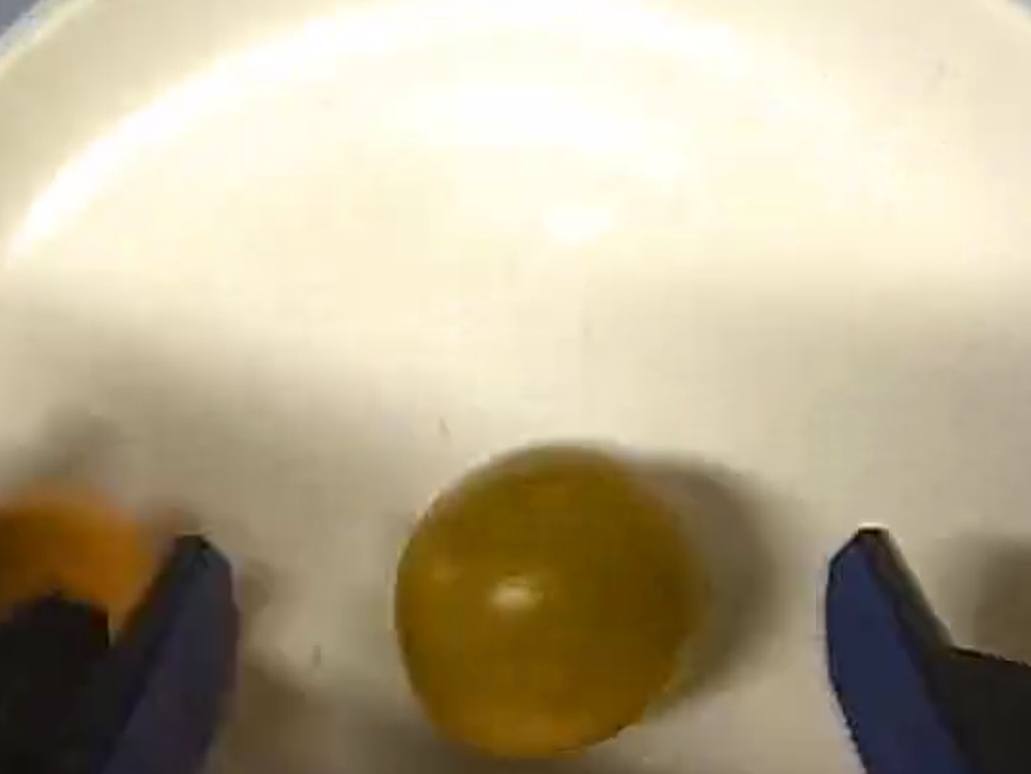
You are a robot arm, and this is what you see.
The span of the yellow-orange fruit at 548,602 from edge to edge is 4 centimetres.
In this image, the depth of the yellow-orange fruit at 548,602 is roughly 13 centimetres.
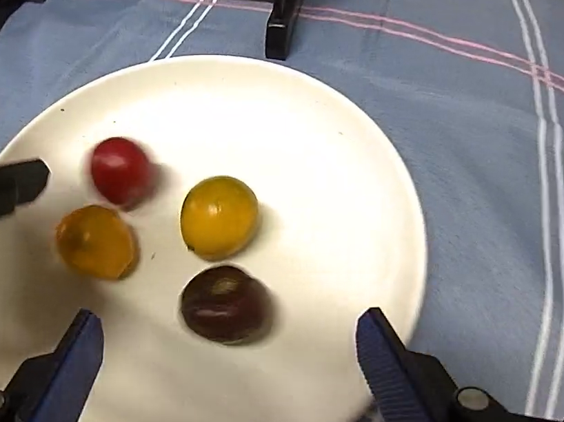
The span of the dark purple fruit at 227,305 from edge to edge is 4 centimetres.
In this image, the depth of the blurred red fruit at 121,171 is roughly 22 centimetres.
